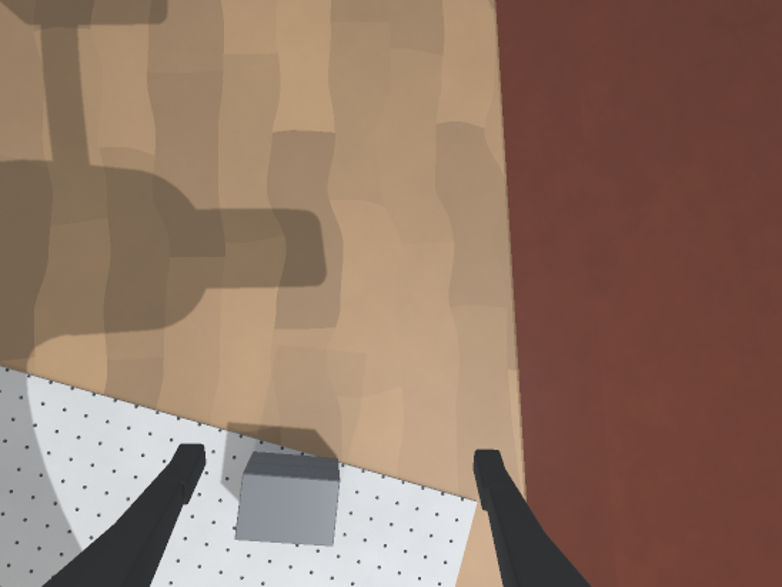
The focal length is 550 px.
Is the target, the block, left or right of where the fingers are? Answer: left
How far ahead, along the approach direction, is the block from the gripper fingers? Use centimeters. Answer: 8.6
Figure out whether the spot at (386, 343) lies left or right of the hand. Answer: right
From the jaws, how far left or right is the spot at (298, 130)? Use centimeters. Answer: left: 3.8
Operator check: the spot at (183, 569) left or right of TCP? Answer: left
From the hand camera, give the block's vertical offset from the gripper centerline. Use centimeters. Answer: down: 9.4
